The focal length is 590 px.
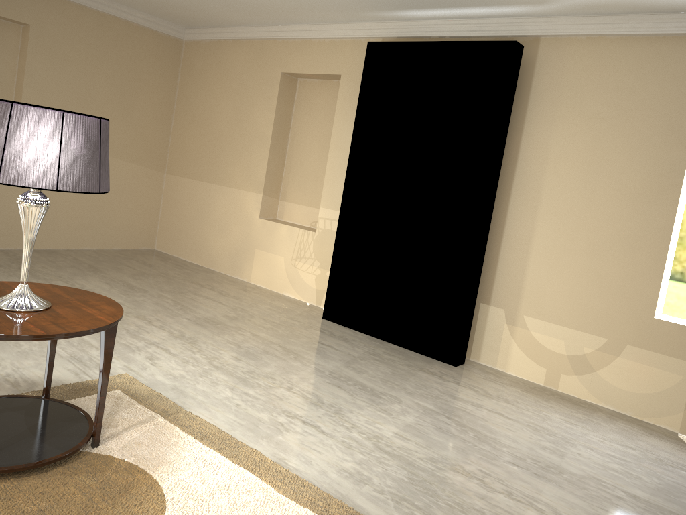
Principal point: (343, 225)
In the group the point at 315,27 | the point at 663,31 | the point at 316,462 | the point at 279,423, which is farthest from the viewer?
the point at 315,27

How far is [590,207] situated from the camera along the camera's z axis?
370 centimetres

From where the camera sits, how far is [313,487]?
213 cm

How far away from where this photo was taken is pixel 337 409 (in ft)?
9.52

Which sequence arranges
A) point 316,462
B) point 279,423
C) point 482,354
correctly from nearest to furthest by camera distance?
point 316,462 < point 279,423 < point 482,354

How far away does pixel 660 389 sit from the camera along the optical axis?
343 cm

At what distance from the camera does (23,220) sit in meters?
2.00

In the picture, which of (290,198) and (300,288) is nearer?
(300,288)

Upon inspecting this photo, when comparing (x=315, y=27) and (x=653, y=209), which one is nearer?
(x=653, y=209)

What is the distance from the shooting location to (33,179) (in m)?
1.81

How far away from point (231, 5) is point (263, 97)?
87 centimetres

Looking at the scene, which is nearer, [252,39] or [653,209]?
[653,209]

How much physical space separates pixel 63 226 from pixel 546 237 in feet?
14.1

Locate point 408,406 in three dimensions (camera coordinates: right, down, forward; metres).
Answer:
(0.34, 0.94, 3.09)

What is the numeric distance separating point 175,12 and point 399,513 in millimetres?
4917

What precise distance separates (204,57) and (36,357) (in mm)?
3890

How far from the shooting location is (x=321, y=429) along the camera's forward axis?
2648mm

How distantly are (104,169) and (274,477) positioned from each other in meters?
1.24

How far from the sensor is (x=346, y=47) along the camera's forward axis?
4.91 m

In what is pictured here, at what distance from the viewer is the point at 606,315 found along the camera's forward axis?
3.62 m

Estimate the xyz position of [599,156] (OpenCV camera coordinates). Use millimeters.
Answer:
(1591, -428, 3674)

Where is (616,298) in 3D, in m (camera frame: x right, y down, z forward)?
(1.66, 0.44, 3.59)

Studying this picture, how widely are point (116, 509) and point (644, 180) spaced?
322 centimetres
